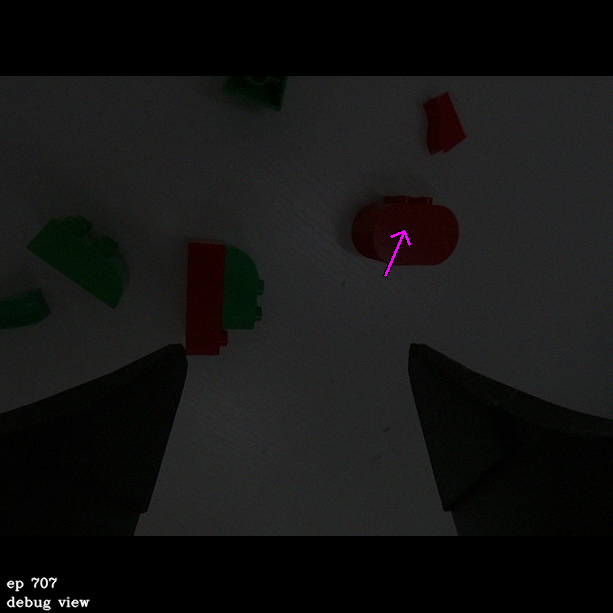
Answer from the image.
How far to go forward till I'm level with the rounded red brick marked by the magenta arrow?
102 mm

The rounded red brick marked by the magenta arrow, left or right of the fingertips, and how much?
right 65 mm

